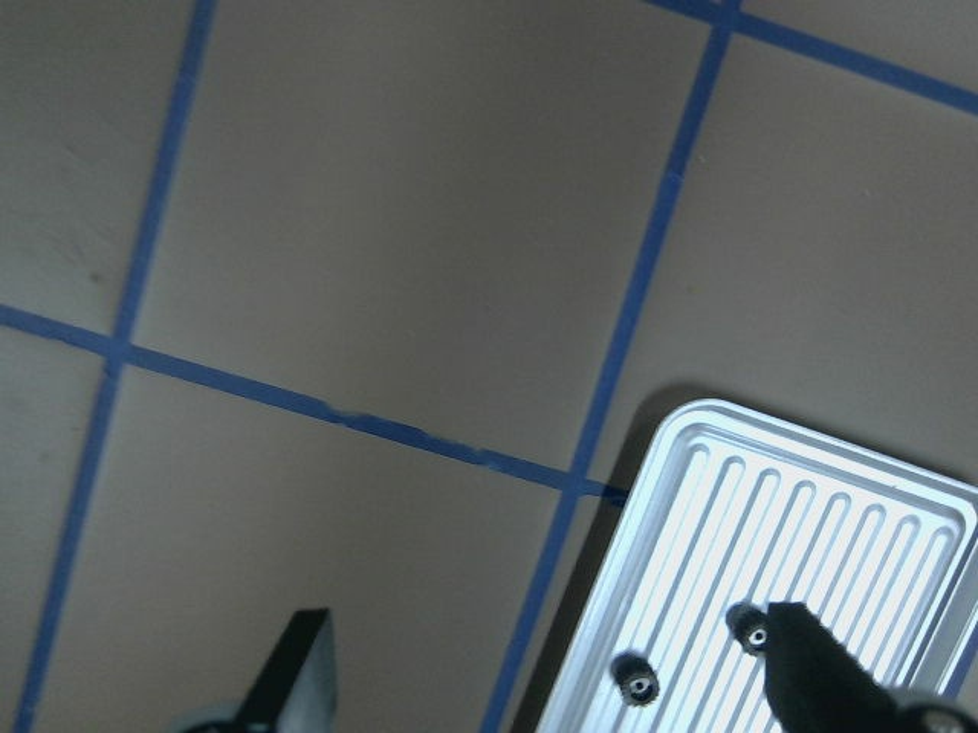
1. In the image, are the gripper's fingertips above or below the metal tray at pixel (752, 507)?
The gripper's fingertips appear below the metal tray at pixel (752, 507) in the image.
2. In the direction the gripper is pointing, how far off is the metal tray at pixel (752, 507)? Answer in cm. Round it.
21 cm along the approach axis.
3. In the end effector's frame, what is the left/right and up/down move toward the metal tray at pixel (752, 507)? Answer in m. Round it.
It's 0.12 m to the right and 0.04 m down in the gripper's frame.
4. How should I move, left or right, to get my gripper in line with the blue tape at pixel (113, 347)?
Left, judging by the image.
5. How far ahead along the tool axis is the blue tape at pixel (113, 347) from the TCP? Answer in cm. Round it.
20 cm from the fingertips.
